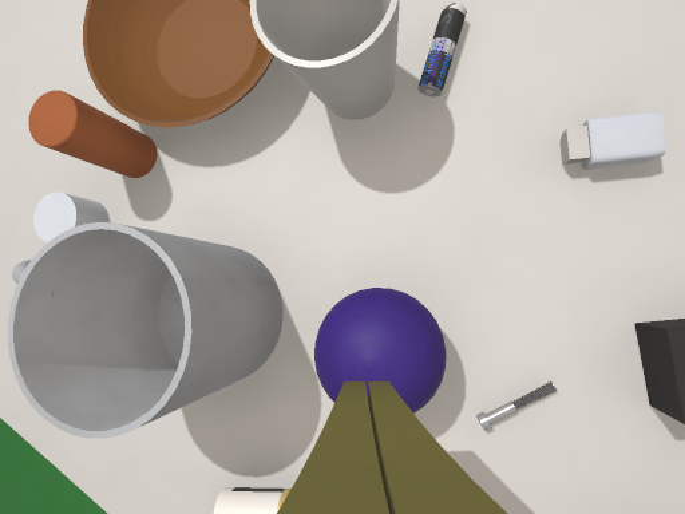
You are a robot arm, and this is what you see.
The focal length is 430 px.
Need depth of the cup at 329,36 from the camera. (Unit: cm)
25
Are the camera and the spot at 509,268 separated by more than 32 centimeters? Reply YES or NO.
NO
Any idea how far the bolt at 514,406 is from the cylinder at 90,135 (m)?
0.27
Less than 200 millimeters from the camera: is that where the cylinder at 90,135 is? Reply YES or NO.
NO
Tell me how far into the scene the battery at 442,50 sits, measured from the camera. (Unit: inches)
10
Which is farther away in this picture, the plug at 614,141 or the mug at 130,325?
mug
